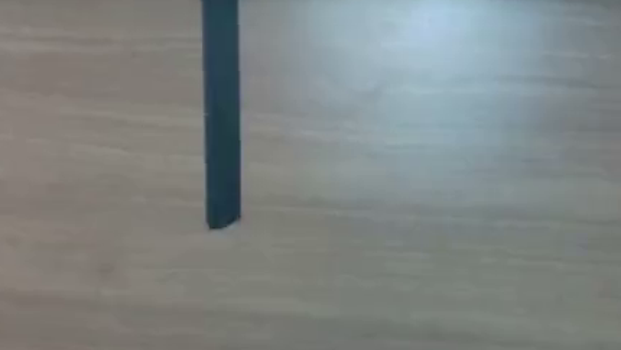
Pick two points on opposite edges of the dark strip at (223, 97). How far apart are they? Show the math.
True size ≈ 2.3 cm
Opposite edges: (204, 98), (240, 97)
Size in the image = √((240 - 204)² + (98 - 97)²) = 36 px
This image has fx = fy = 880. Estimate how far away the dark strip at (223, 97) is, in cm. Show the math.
Depth = focal length × true size / size in the image = 880 × 2.3 / 36 = 56.2 cm
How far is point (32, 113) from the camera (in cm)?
57.9
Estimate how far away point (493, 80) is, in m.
0.53
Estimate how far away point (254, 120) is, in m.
0.56
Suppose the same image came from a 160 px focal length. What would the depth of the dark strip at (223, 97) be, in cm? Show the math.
Depth = focal length × true size / size in the image = 160 × 2.3 / 36 = 10.2 cm
